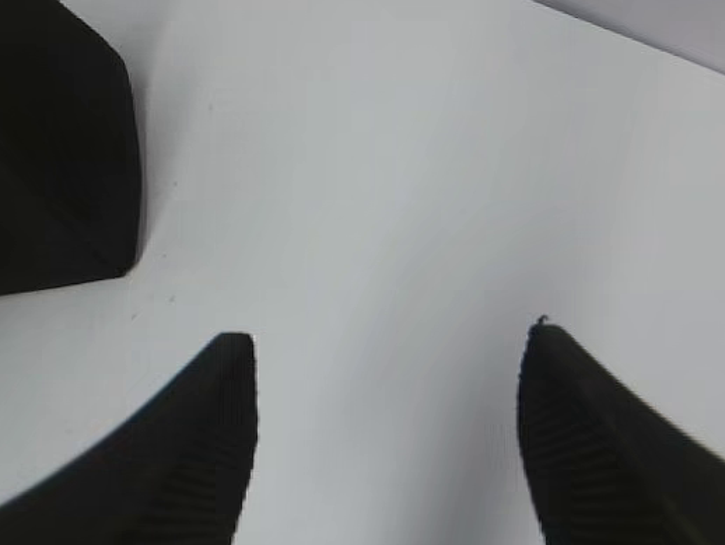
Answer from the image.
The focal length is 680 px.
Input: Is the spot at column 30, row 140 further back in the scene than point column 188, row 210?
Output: nope
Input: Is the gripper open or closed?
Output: The gripper is open, with a wide gap between its two fingers.
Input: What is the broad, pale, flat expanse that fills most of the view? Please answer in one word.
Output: Surface
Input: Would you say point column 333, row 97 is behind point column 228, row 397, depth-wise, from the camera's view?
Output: yep
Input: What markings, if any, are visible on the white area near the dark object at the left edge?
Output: A few tiny dark specks are scattered on the white area near the dark object.
